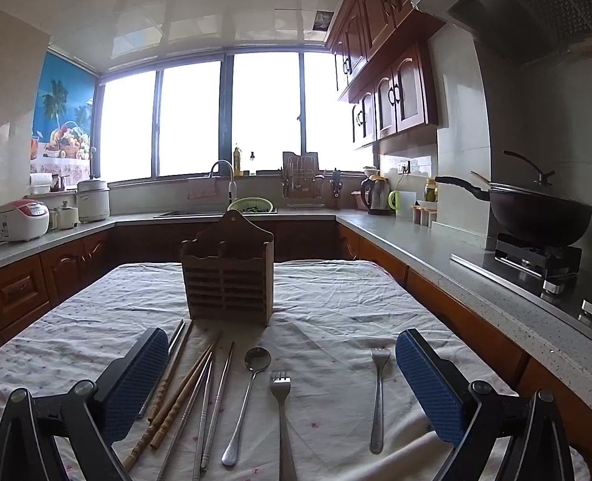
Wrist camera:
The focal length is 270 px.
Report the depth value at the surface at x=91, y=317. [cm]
~39.9 cm

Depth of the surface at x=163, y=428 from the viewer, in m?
~0.197 m

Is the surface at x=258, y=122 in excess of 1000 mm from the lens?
yep

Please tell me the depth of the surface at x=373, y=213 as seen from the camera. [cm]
~166.1 cm

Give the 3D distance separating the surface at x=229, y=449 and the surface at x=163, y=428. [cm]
~7.1 cm

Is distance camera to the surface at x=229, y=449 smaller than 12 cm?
nope

